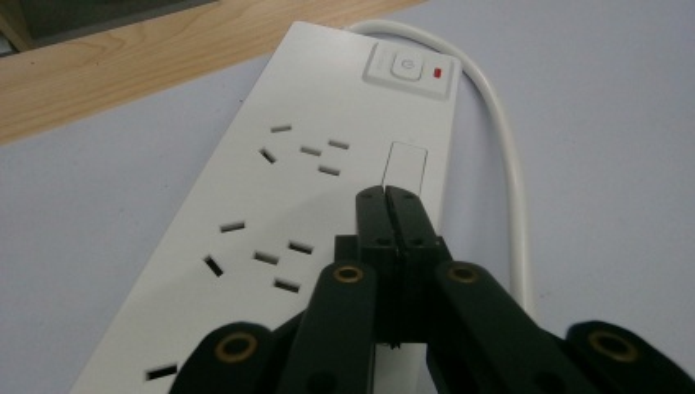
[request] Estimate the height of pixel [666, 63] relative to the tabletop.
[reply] 0.0 centimeters
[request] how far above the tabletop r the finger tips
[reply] 3.2 centimeters
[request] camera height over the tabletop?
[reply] 13.2 centimeters
